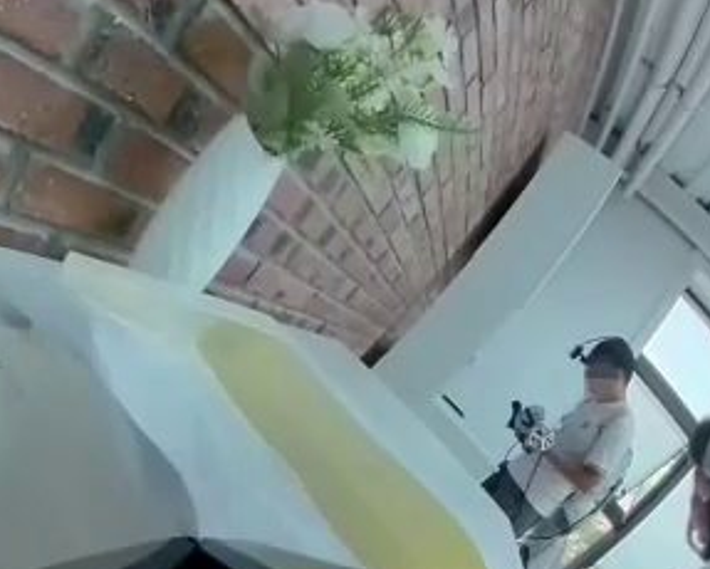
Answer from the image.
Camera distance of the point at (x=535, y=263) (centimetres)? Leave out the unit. 148.8
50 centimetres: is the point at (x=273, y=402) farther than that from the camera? no
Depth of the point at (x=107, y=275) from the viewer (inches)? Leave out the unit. 6.9
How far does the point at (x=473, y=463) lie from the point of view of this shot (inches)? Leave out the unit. 55.3
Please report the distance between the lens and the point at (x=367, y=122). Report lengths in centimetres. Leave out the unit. 27.0
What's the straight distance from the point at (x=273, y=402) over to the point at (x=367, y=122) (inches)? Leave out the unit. 8.6
